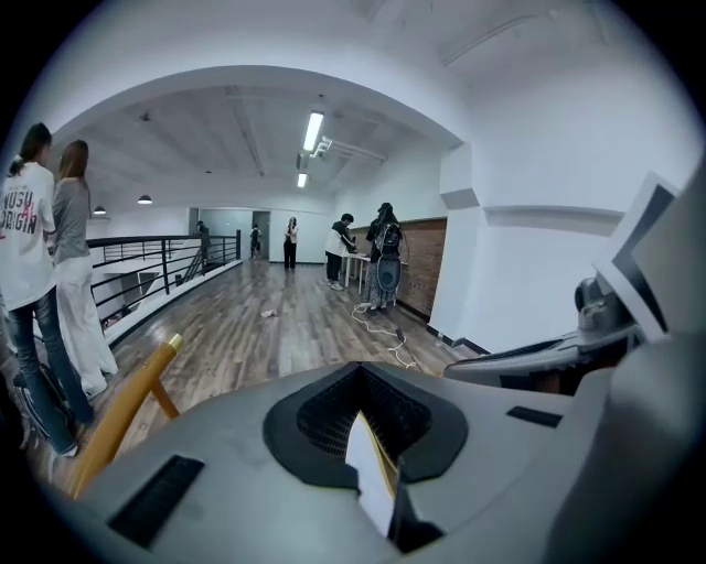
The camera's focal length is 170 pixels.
the camera and pixel x=263, y=369 less than 40 centimeters apart?
(A) Yes (B) No
Answer: (B)
How much greater is the camera distance to pixel x=382, y=283 than to pixel x=455, y=208?
(A) 121 centimeters (B) 63 centimeters
Answer: (B)
How far from the camera would you say pixel x=267, y=147 is?
(A) 314 centimeters (B) 568 centimeters
Answer: (A)
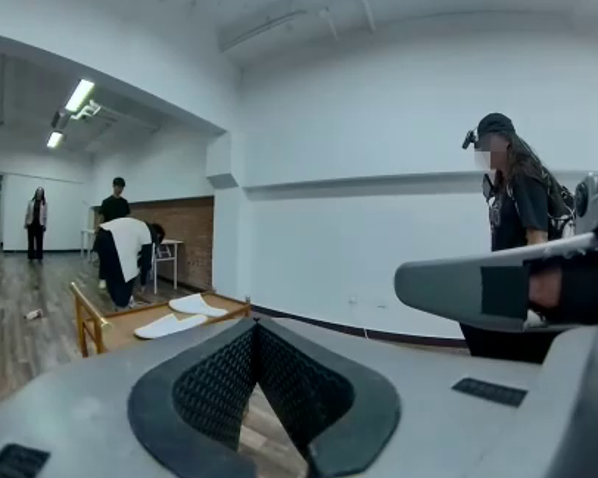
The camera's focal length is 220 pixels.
the camera and pixel x=439, y=63 less than 68 centimeters apart?
(A) Yes (B) No
Answer: (B)
How much greater is the camera distance to pixel x=234, y=137 than to the slippers near x=171, y=325?
(A) 78 centimeters (B) 160 centimeters
Answer: (B)
How far from the camera would you say pixel x=176, y=102 is?
(A) 21 centimeters (B) 42 centimeters (C) 81 centimeters (D) 157 centimeters
Answer: (D)
